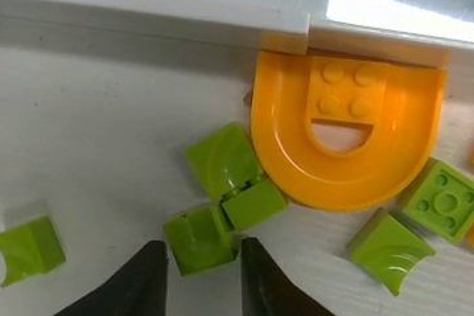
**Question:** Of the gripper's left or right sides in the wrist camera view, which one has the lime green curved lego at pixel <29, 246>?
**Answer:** left

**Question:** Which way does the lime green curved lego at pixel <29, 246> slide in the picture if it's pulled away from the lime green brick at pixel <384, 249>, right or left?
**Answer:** left

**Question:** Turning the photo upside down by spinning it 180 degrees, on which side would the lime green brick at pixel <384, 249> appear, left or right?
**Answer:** left

